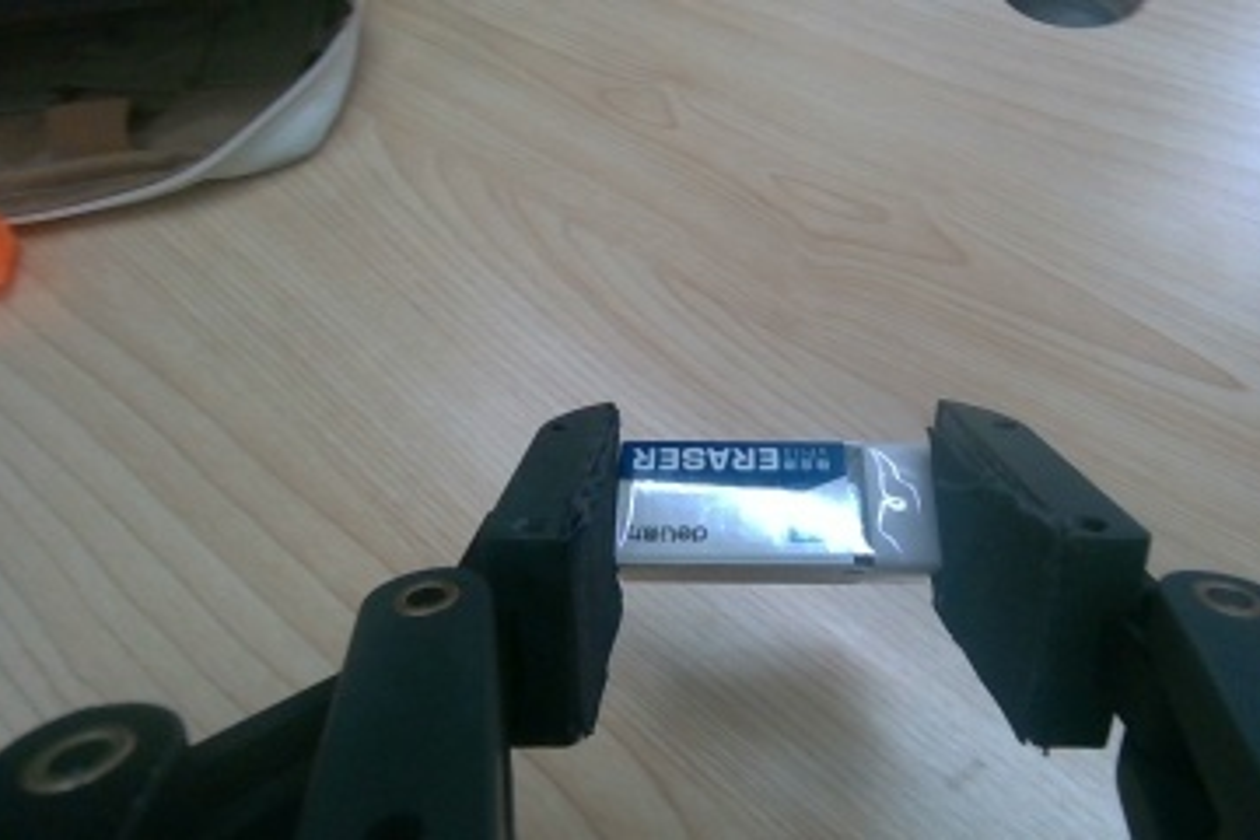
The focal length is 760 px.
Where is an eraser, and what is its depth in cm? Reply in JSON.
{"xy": [764, 509], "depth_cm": 8.8}
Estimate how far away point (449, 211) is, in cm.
22.4
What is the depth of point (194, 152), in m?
0.228
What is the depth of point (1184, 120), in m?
0.225
